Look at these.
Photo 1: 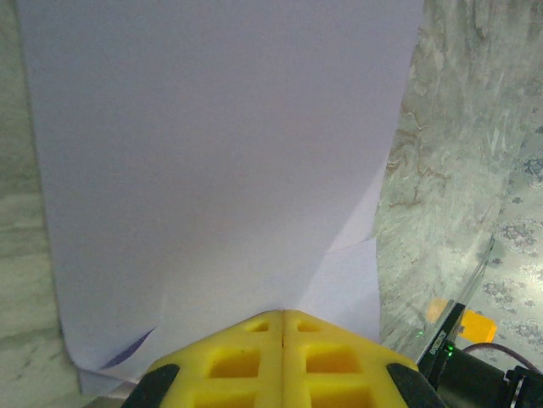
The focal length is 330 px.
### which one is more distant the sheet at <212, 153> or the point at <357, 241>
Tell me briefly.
It's the point at <357, 241>.

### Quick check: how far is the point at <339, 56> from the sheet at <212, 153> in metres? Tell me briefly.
My estimate is 0.044 meters.

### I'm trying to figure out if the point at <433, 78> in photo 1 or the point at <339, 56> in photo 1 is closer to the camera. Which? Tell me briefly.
The nearer one is the point at <339, 56> in photo 1.

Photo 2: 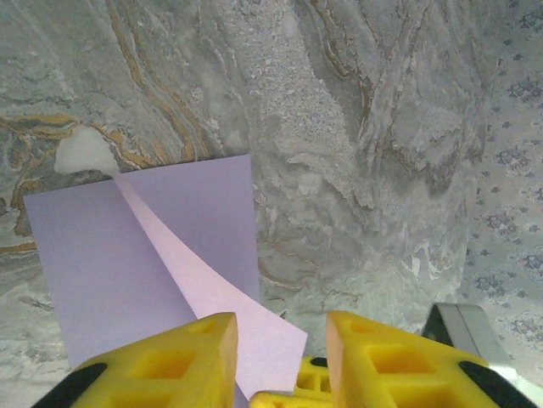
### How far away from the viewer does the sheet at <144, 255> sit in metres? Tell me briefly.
Roughly 0.142 meters from the viewpoint.

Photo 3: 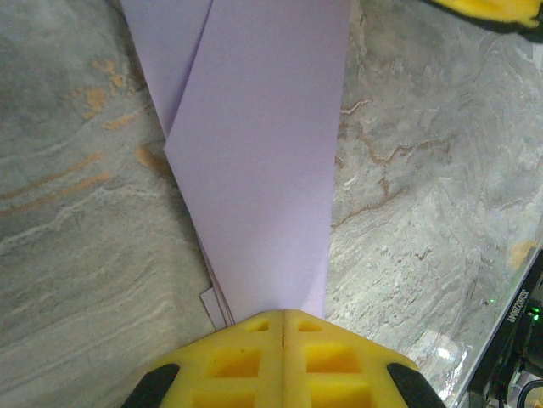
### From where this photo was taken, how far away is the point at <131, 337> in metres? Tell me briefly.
It's 0.067 meters away.

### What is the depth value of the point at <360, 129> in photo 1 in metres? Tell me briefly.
0.100 meters from the camera.

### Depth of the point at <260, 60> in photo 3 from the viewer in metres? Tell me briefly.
Close to 0.073 meters.

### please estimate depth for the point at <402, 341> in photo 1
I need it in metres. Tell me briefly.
0.238 meters.

